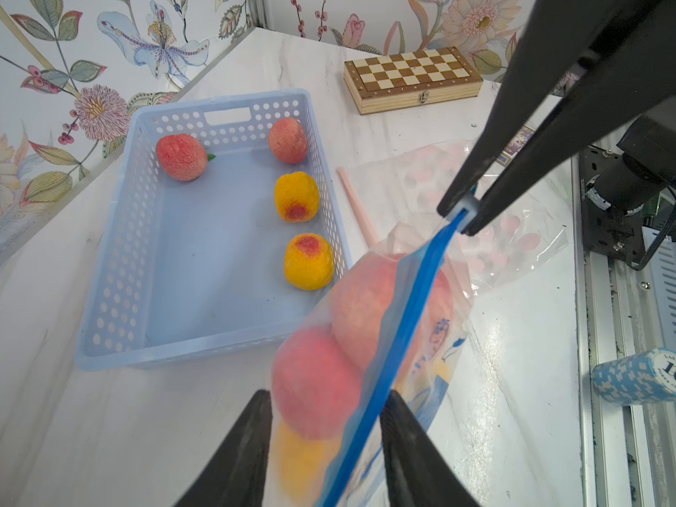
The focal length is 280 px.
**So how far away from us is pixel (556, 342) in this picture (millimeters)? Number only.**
340

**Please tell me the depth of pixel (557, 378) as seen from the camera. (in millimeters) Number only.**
321

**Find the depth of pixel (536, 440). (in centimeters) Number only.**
29.2

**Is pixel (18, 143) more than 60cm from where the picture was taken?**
no

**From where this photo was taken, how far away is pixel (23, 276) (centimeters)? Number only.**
35.0

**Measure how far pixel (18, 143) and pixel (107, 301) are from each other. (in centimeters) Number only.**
29.8

